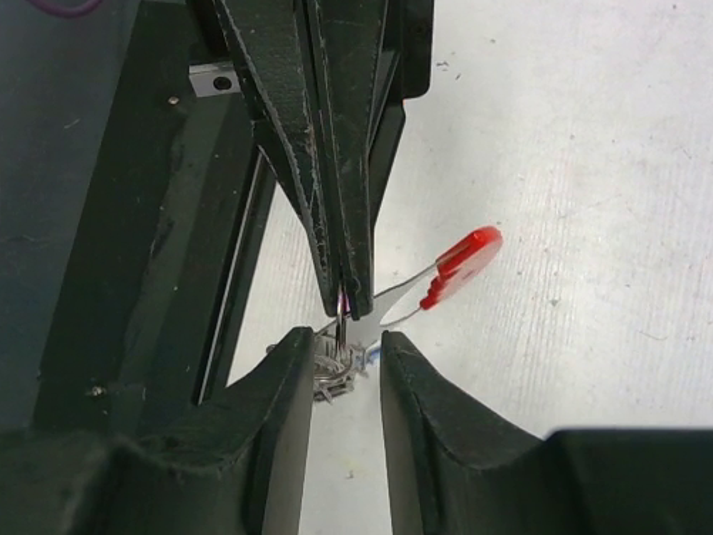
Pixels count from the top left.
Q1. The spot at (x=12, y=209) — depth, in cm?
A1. 47.5

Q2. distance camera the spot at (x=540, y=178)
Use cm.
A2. 41.2

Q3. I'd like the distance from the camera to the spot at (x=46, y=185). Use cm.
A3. 47.3

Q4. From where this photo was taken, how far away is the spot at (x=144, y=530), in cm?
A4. 3.9

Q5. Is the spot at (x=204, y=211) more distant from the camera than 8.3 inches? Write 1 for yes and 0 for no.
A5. 1

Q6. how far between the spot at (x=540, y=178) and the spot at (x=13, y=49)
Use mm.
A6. 471

